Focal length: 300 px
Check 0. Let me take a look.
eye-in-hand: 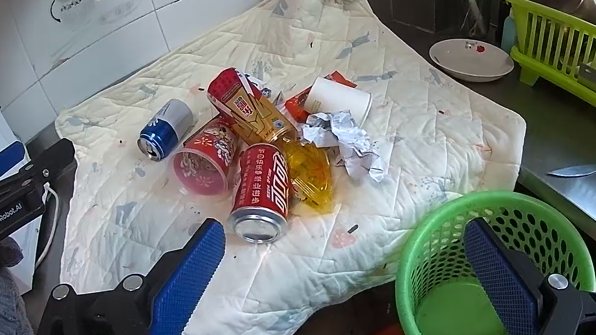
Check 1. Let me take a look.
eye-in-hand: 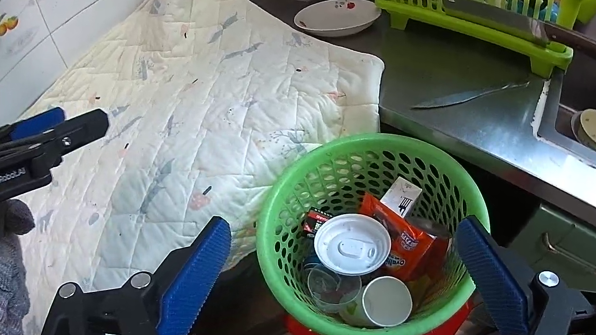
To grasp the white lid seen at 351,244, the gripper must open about 10 centimetres.
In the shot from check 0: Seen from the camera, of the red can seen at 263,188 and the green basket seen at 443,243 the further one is the green basket.
